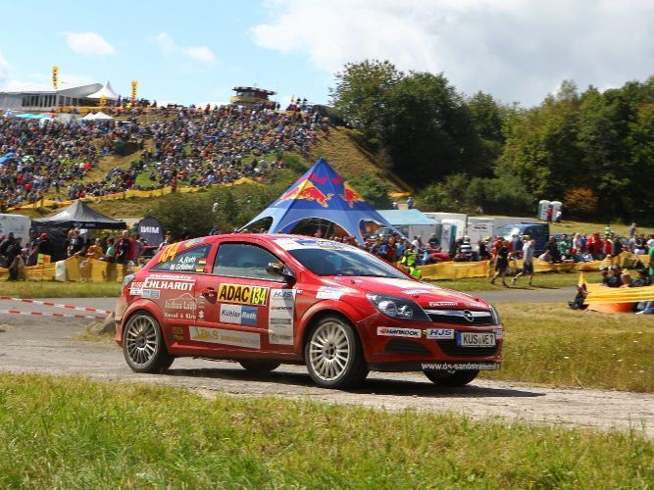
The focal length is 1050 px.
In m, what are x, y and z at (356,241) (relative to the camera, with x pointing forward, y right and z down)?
(32.62, 0.91, -0.11)

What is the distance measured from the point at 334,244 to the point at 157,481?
6.08 m

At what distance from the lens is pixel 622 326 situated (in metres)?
19.9

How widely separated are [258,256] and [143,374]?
5.81 feet

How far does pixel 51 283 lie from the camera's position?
95.7 feet

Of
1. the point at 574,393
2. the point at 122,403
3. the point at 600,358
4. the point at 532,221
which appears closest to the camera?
the point at 122,403

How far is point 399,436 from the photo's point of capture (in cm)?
612

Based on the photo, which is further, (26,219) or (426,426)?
(26,219)

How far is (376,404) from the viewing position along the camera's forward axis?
817cm

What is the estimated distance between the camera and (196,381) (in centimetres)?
1016

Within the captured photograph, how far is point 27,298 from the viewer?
25698 millimetres

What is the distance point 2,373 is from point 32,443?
375cm

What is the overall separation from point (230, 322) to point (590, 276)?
29.5 metres

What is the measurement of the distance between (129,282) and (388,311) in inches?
139

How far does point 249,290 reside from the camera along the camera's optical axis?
34.6 feet

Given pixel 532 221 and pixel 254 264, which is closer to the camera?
pixel 254 264

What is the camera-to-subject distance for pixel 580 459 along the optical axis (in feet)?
17.8

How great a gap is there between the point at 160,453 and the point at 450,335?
4.30 m

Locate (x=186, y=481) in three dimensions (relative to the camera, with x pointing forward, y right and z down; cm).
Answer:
(525, -70, 118)

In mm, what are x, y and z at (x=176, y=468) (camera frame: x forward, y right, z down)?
(5419, -774, 1156)

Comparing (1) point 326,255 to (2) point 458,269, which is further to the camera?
(2) point 458,269

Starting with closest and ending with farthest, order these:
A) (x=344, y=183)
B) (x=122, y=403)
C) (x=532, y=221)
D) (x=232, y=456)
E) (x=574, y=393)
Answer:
1. (x=232, y=456)
2. (x=122, y=403)
3. (x=574, y=393)
4. (x=344, y=183)
5. (x=532, y=221)

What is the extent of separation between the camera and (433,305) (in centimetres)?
961
